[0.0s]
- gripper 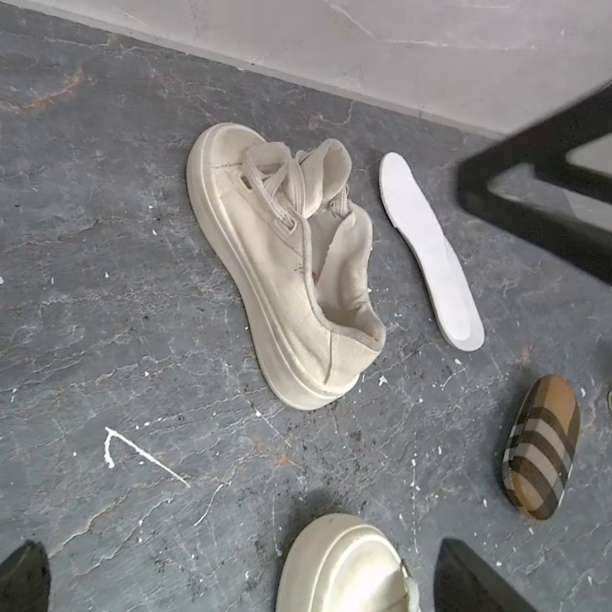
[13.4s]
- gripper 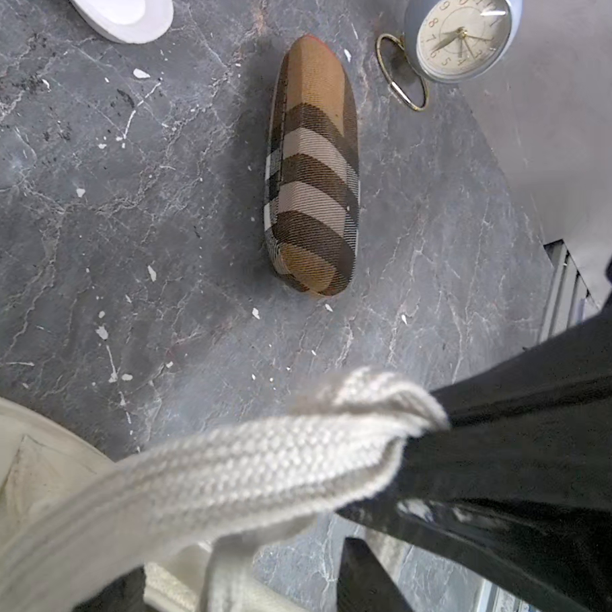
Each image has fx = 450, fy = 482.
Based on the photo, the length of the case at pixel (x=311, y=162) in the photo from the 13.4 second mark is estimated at one hundred fifty-three millimetres.
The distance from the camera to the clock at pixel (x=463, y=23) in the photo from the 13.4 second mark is three hundred sixty millimetres.
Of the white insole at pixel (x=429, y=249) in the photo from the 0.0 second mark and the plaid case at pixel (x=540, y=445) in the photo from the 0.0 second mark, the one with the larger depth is the white insole.
